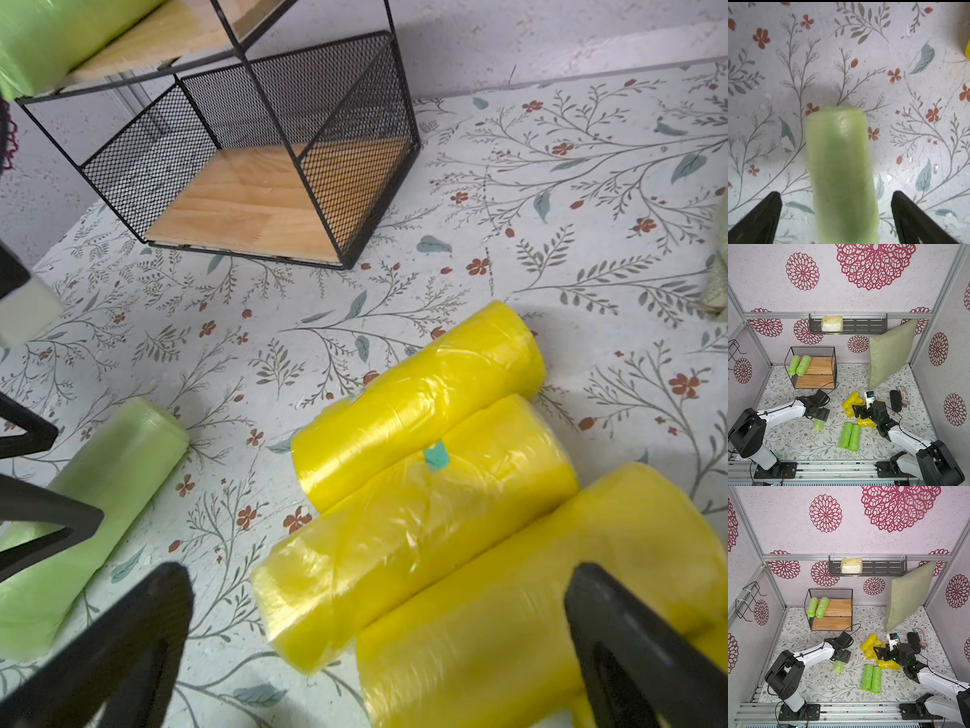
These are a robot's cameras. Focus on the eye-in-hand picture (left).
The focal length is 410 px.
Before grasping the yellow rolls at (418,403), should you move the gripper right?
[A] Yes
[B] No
A
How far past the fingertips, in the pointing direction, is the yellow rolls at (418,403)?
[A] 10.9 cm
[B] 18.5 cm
A
